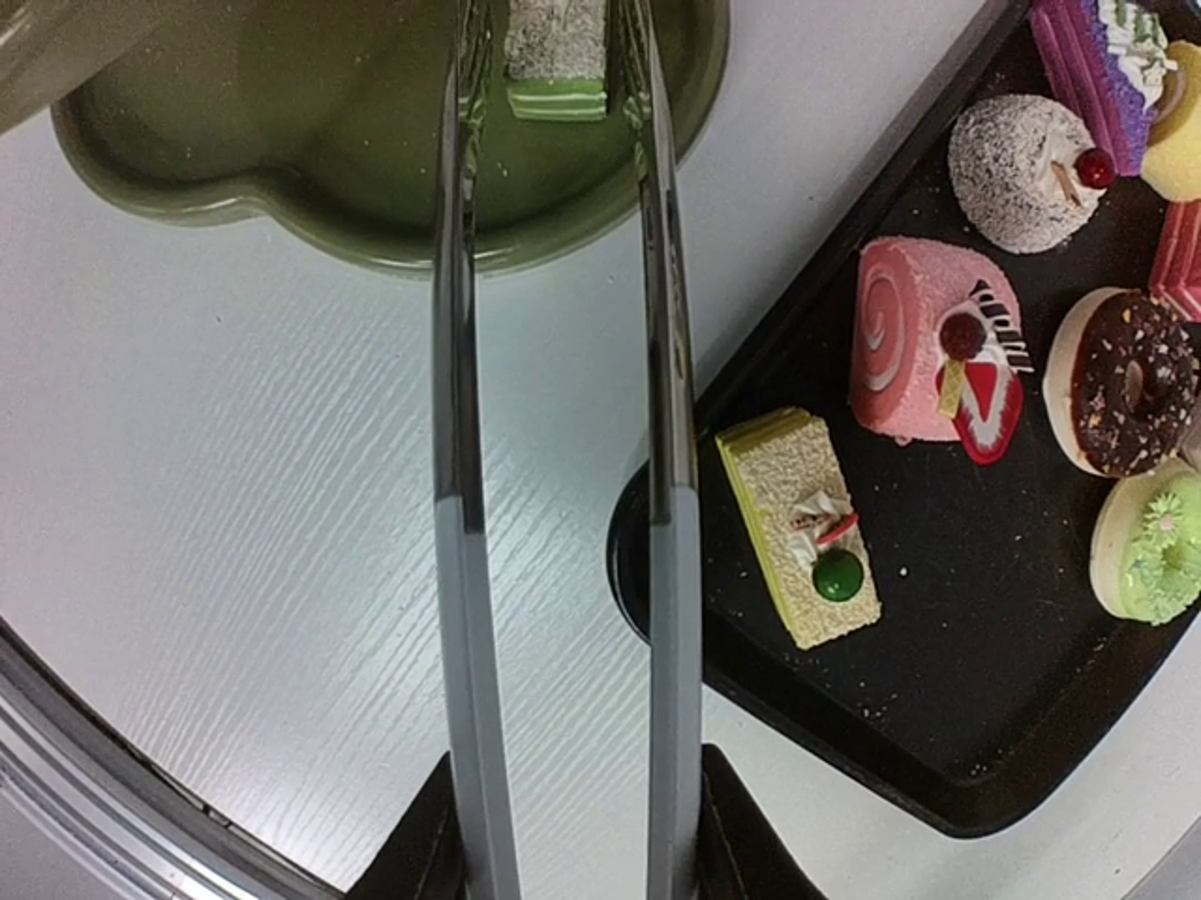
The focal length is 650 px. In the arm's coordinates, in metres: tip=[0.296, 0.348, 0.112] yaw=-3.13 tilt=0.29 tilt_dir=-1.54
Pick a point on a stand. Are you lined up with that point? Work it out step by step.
Stand: at (376, 207)
Spot straight below the gripper: (585, 553)
Offset right in the picture ≈ -0.062 m
Offset up in the picture ≈ 0.111 m
Picture right, in the arm's axes = (cos(yaw), sin(yaw)) = (cos(-3.13), sin(-3.13)) = (-1.000, -0.012)
Picture up, in the arm's axes = (-sin(yaw), cos(yaw)) = (0.012, -1.000)
Move = offset right · picture right + offset up · picture up = -0.062 · (-1.000, -0.012) + 0.111 · (0.012, -1.000) = (0.063, -0.110) m
Target = tip + move = (0.296, 0.348) + (0.063, -0.110) = (0.359, 0.238) m
Distance to move = √(0.063² + (-0.110)²) = 0.127 m
Lined up (within 0.02 m)? 0.127 ≥ 0.02, so no
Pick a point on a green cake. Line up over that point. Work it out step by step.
Green cake: at (558, 53)
Spot straight below the gripper: (585, 553)
Offset right in the picture ≈ -0.004 m
Offset up in the picture ≈ 0.141 m
Picture right, in the arm's axes = (cos(yaw), sin(yaw)) = (cos(-3.13), sin(-3.13)) = (-1.000, -0.012)
Picture up, in the arm's axes = (-sin(yaw), cos(yaw)) = (0.012, -1.000)
Move = offset right · picture right + offset up · picture up = -0.004 · (-1.000, -0.012) + 0.141 · (0.012, -1.000) = (0.006, -0.141) m
Target = tip + move = (0.296, 0.348) + (0.006, -0.141) = (0.302, 0.207) m
Distance to move = √(0.006² + (-0.141)²) = 0.141 m
Lined up before the move (within 0.02 m)? 0.141 ≥ 0.02, so no
